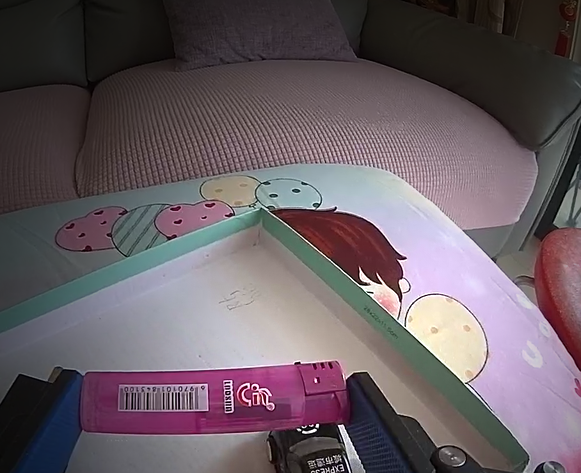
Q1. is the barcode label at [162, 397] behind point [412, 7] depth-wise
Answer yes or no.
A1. No.

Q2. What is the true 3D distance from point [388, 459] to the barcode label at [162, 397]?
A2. 64 millimetres.

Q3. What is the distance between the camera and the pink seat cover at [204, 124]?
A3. 466 millimetres.

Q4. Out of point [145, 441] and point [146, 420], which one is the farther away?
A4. Point [145, 441].

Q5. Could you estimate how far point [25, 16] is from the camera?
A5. 646 millimetres.

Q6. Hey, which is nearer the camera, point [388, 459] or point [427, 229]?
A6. Point [388, 459].

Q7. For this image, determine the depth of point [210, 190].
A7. 346 millimetres.

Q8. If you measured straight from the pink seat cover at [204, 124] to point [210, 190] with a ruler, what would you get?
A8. 159 millimetres.

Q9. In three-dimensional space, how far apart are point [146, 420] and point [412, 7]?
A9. 1192 millimetres.

